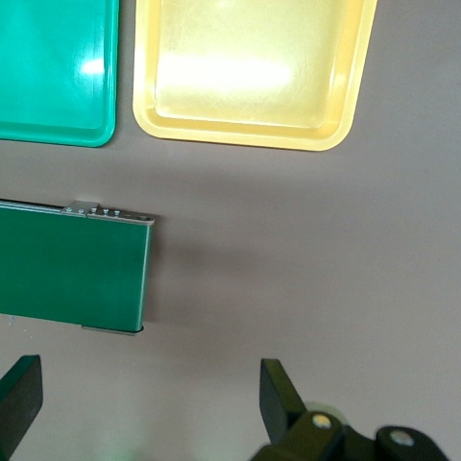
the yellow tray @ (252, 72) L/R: right
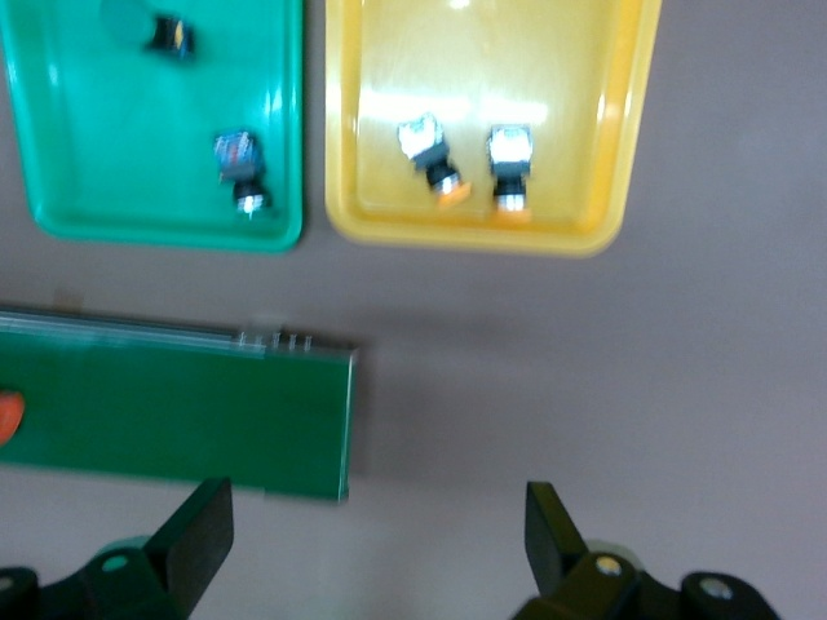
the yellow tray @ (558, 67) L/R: right
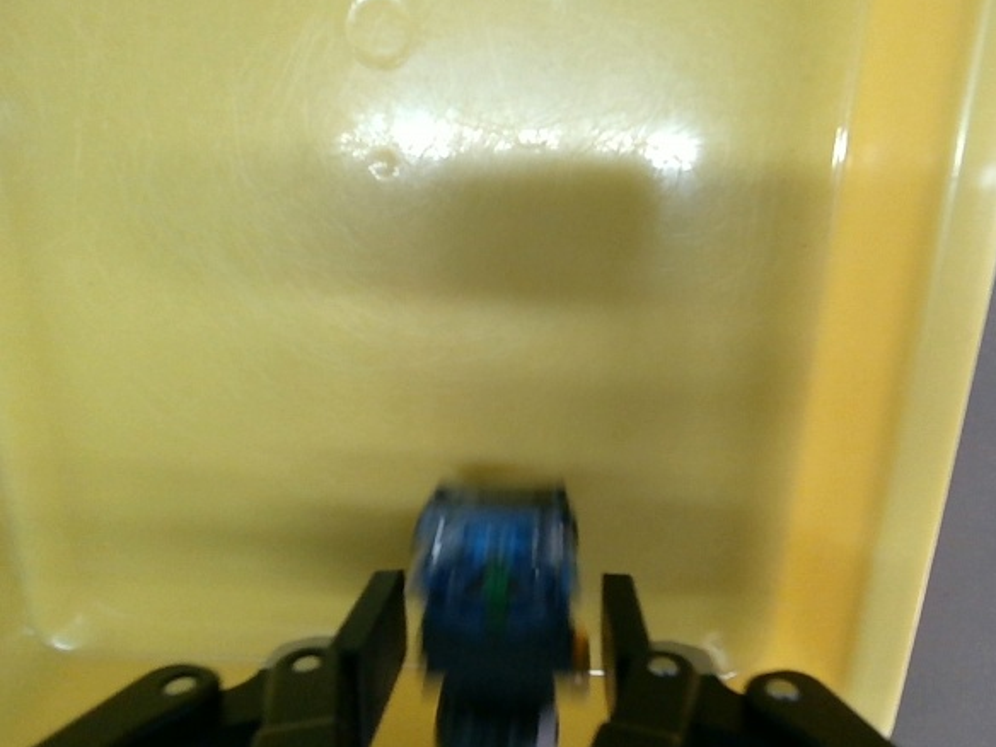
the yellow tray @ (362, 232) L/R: left
